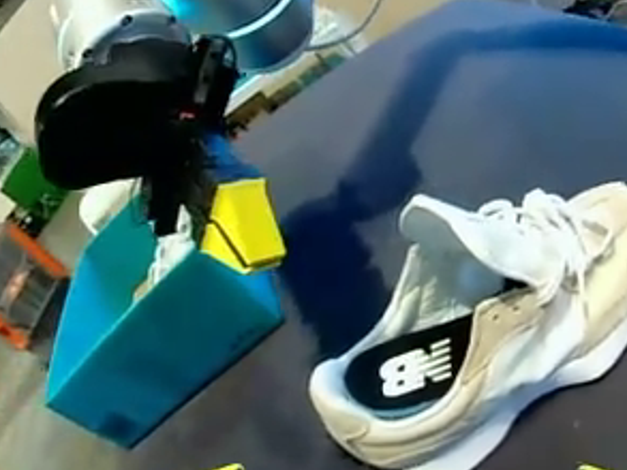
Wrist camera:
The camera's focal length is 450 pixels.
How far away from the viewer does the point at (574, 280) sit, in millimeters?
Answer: approx. 233 millimeters
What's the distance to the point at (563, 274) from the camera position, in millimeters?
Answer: approx. 229 millimeters
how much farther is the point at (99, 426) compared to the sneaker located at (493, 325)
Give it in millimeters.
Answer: approx. 280 millimeters
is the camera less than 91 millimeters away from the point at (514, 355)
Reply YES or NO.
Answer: NO
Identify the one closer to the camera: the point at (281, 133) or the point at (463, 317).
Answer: the point at (463, 317)
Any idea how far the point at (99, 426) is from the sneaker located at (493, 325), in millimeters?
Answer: approx. 508 millimeters
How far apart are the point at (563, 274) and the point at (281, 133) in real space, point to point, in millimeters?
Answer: approx. 759 millimeters
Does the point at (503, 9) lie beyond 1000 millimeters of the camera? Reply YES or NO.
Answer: NO
